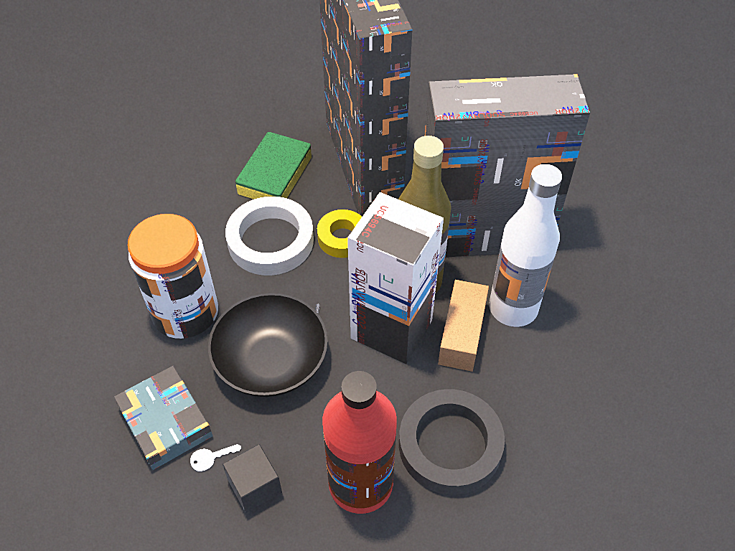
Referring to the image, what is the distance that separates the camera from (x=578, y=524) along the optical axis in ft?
2.81

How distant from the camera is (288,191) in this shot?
1110mm

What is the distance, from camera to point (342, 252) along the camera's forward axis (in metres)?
1.05

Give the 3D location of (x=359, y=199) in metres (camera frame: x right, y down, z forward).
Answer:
(-0.010, -0.097, 1.057)

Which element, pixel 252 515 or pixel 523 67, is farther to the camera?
pixel 523 67

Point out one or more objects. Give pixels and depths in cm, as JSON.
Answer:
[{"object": "key", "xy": [209, 457], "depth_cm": 89.5}]

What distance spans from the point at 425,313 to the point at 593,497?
26.6 centimetres

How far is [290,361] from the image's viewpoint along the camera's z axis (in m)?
0.96

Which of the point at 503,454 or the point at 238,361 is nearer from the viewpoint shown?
the point at 503,454

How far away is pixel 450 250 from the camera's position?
1.05 m

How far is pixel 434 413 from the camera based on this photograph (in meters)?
0.92

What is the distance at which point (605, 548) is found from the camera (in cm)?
84.0

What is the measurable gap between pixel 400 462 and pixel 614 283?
35.7 cm

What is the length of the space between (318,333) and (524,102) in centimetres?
34.3

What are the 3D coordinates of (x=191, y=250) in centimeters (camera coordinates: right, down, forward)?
(-18.6, -2.6, 88.5)

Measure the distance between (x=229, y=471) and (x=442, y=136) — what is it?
1.346 ft

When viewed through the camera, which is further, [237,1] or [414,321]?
[237,1]

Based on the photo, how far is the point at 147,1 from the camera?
136.8 cm
